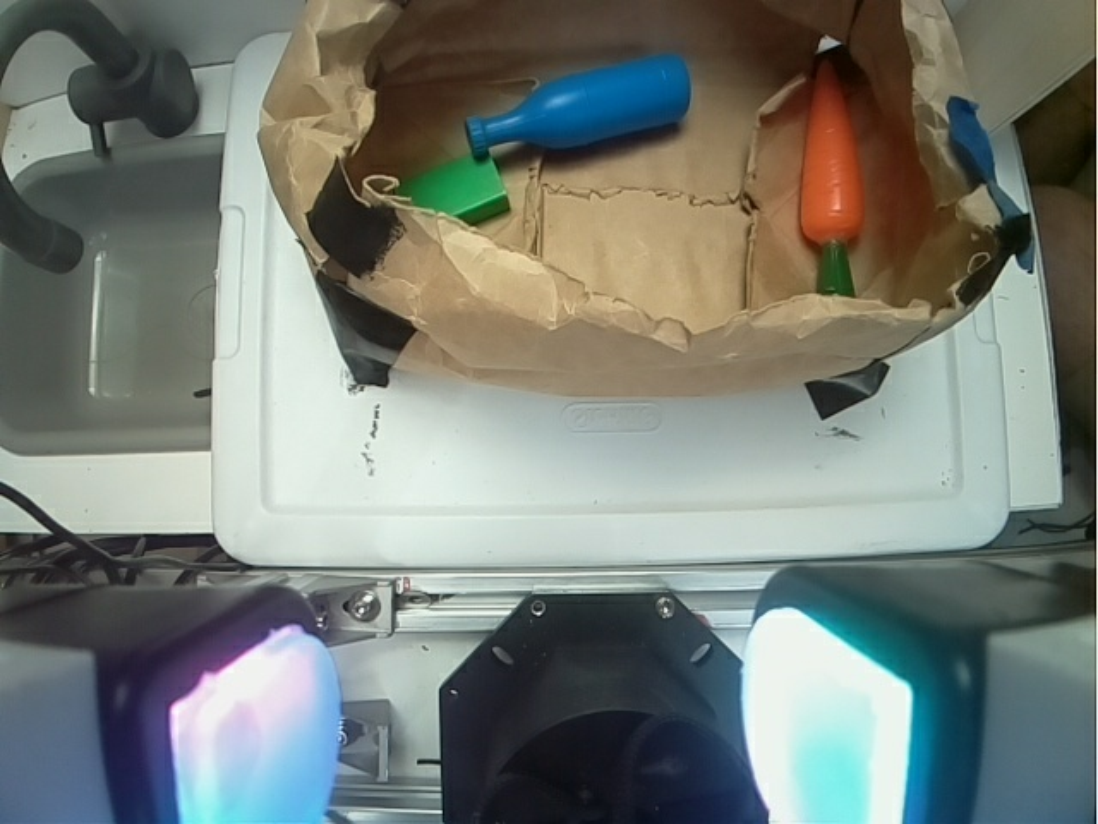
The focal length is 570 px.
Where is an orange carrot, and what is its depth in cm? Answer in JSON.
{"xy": [831, 163], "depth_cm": 26.8}
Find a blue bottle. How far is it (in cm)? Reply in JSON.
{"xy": [584, 109], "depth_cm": 26.5}
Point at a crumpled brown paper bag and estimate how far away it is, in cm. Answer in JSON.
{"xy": [513, 290], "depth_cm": 16.7}
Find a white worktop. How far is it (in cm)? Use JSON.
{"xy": [601, 491], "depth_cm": 28.1}
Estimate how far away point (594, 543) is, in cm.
27.9
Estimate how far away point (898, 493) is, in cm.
27.8
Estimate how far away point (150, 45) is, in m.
0.289
